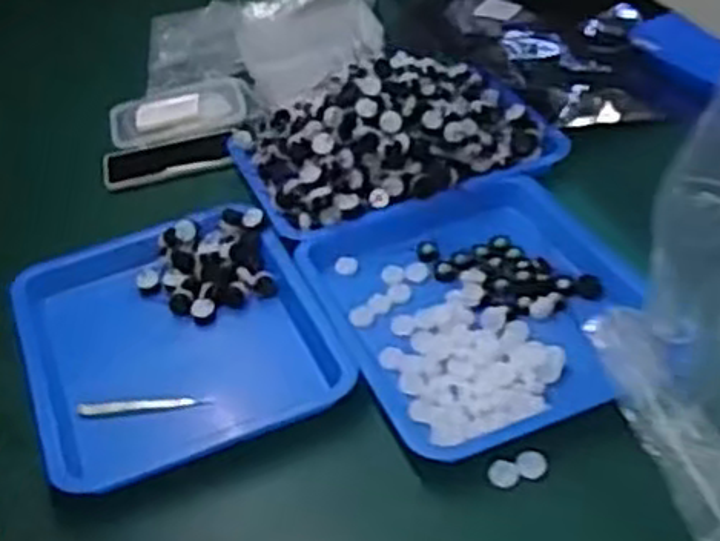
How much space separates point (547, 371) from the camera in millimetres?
805

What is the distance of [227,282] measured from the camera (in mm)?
924

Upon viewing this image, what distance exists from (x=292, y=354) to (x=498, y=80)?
452mm

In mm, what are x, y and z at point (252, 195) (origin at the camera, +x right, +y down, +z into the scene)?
(-105, -73, 987)

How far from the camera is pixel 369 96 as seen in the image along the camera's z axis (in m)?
0.99

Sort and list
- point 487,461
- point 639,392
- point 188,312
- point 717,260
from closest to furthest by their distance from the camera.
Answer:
point 717,260
point 639,392
point 487,461
point 188,312

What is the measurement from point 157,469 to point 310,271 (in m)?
0.25

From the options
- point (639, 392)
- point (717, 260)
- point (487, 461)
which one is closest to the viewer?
point (717, 260)

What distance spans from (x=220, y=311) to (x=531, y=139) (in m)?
0.37

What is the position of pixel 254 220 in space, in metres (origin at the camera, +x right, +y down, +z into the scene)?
(-0.101, -0.048, 0.964)

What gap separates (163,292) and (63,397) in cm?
14.9

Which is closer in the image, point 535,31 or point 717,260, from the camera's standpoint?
point 717,260

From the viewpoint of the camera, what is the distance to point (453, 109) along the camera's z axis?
1005 millimetres

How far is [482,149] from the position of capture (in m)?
1.01

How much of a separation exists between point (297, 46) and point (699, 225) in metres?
0.74

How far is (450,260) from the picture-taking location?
0.93m

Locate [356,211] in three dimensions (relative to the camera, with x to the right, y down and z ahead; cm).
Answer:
(-0.3, -5.7, 96.6)

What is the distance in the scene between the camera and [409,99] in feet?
3.23

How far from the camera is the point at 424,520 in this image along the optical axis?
72.5 centimetres

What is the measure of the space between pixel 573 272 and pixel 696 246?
0.47m

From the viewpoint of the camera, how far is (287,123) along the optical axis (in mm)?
1038

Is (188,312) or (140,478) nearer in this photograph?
(140,478)

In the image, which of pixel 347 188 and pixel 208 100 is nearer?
pixel 347 188
